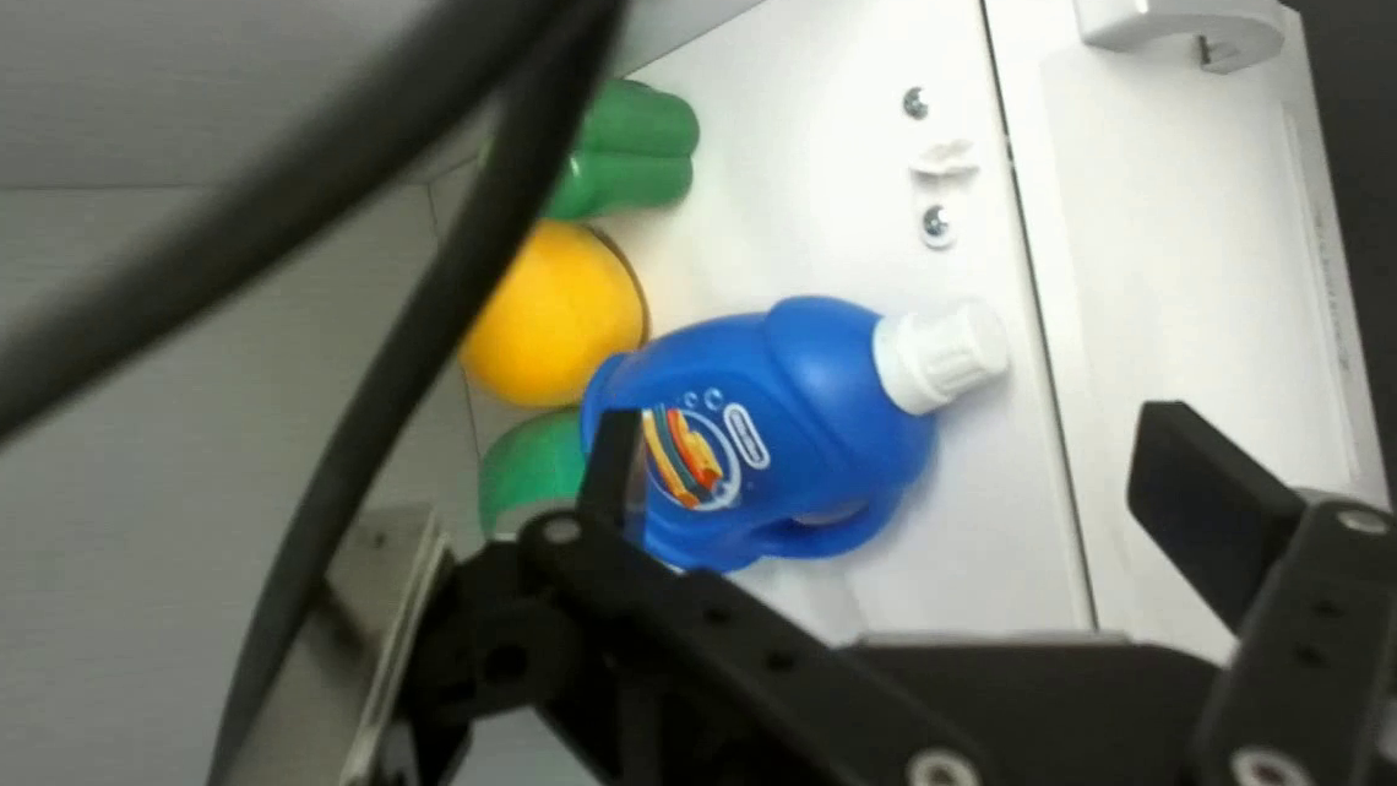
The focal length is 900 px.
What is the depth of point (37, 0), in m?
0.19
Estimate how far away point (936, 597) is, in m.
0.25
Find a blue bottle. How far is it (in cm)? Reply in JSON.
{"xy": [788, 395], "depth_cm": 21.8}
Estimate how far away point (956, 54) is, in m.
0.22
